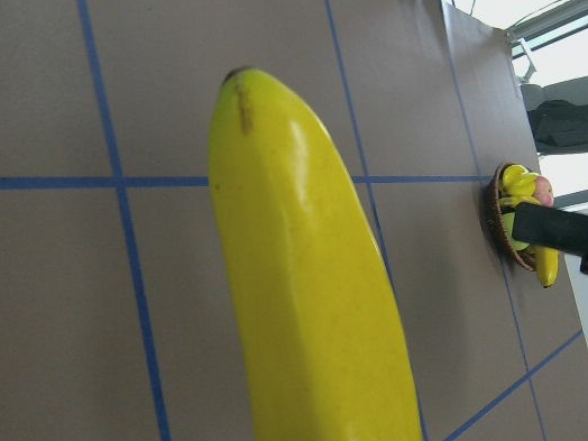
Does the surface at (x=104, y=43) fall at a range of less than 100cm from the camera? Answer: Yes.
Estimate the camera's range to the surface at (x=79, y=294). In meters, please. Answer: About 0.427m.
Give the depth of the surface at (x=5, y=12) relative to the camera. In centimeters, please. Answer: About 43.2cm.
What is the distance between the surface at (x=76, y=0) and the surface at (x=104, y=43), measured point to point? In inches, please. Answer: About 1.7in.
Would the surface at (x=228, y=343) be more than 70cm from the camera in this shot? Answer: No.
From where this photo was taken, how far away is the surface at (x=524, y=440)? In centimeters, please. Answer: About 95.3cm.
